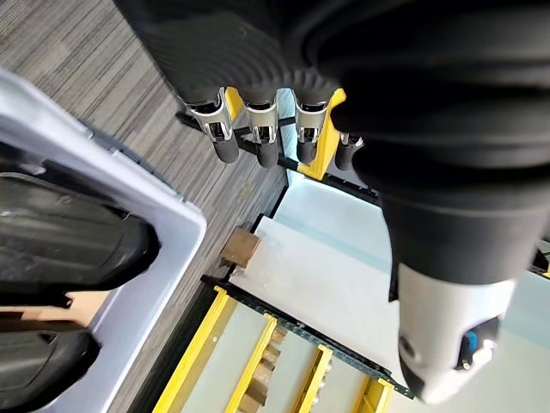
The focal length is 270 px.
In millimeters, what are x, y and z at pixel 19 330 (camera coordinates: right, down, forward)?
(-287, 120, 294)

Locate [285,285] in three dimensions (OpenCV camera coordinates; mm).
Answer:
(28, 370, 1569)

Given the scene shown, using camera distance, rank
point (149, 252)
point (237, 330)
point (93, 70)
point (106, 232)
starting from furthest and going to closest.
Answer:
point (237, 330), point (93, 70), point (149, 252), point (106, 232)

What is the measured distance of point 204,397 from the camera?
1270 millimetres

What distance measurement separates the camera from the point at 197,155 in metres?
1.09

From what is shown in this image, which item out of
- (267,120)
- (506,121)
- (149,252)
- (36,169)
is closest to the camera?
(506,121)

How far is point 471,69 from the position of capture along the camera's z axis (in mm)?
43

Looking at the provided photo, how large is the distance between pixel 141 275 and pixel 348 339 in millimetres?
1232

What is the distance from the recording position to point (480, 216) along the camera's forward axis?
0.05 meters

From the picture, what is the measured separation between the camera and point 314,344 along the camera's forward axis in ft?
4.36

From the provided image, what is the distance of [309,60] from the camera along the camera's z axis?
0.07 meters

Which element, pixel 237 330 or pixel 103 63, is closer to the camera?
pixel 103 63

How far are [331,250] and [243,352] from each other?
754 millimetres

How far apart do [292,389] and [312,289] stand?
50.2 centimetres

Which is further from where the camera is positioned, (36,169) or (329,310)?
(329,310)

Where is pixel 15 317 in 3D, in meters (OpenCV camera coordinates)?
(-0.298, 0.108, 0.302)

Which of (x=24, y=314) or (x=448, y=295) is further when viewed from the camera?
(x=24, y=314)

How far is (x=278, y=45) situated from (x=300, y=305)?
1.53m

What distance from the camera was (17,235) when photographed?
10.79 inches

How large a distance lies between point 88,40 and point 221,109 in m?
0.78

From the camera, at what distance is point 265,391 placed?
122.5 cm

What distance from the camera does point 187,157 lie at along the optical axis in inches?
41.14

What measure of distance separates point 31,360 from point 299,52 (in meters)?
0.46
